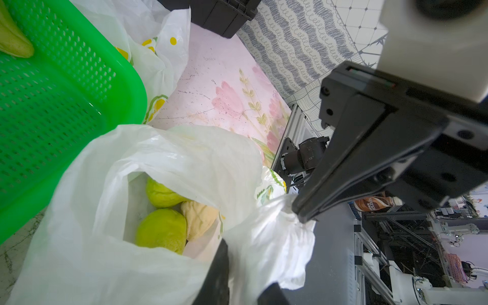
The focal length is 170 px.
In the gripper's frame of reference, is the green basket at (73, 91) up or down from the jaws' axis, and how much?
1.7 inches up
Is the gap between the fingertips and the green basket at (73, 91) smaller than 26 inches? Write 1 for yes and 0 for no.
1
